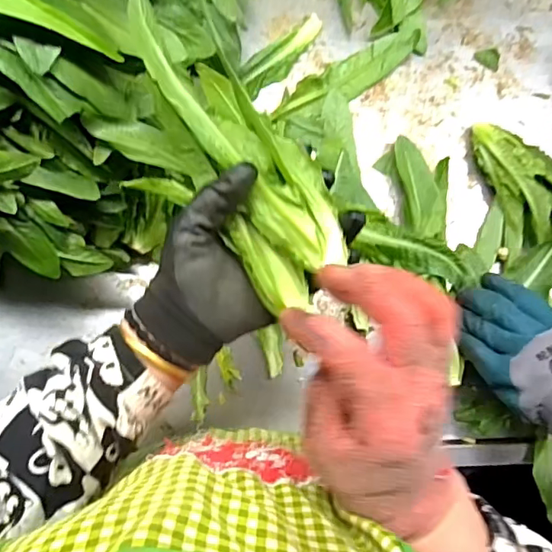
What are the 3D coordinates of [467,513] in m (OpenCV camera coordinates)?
(0.108, 0.135, 0.290)

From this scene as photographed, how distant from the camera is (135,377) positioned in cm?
33.8

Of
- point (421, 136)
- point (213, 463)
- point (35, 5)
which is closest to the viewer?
point (213, 463)

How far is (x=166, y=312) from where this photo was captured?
13.53 inches

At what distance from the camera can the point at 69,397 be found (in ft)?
1.042

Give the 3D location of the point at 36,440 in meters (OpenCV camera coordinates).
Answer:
(-0.150, 0.103, 0.314)

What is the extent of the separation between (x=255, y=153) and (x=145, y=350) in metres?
0.151

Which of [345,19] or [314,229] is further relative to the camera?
[345,19]

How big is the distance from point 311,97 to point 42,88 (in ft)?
0.900

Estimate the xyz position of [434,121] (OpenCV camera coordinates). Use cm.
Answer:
(16.8, -16.4, 56.2)

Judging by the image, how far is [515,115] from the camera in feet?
1.872

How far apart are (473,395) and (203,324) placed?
0.315 metres

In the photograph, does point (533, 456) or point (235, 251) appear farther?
point (533, 456)

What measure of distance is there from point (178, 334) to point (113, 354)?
0.147 feet

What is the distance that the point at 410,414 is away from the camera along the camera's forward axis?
24.5 centimetres

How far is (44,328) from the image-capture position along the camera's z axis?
1.642 ft

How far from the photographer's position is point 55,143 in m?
0.400

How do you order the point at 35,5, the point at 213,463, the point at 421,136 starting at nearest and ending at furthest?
the point at 213,463 → the point at 35,5 → the point at 421,136

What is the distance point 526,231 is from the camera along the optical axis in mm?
533

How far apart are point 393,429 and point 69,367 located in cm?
21.0

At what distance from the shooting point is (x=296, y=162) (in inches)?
13.58

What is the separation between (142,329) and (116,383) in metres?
0.039

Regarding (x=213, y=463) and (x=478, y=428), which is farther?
(x=478, y=428)
